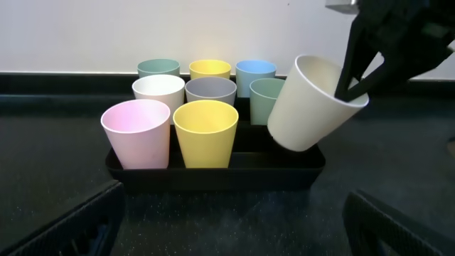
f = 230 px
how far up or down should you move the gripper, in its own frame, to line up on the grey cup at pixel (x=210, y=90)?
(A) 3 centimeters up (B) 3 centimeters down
B
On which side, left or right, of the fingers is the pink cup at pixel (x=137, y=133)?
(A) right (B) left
B
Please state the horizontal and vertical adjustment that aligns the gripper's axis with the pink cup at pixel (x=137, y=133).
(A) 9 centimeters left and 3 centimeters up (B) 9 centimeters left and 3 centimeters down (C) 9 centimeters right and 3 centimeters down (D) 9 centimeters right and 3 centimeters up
B
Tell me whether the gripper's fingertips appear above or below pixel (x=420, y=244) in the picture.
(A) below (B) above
B
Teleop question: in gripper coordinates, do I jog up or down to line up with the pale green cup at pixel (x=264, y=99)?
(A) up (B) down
B
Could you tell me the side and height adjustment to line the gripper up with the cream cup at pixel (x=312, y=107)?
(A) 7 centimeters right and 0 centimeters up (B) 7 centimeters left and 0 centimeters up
A
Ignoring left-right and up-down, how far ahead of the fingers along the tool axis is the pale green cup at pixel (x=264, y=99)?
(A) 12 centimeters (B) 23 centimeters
B
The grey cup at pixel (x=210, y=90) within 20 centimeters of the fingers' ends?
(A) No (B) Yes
A
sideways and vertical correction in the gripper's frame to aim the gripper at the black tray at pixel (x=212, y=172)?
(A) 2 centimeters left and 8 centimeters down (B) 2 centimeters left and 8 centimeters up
A
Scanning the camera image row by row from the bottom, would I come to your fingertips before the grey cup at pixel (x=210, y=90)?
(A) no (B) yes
B
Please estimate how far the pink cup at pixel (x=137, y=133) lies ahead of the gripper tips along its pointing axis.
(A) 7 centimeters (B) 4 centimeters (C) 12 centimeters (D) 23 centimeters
C
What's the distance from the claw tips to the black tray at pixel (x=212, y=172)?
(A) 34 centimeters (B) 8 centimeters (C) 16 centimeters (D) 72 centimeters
C
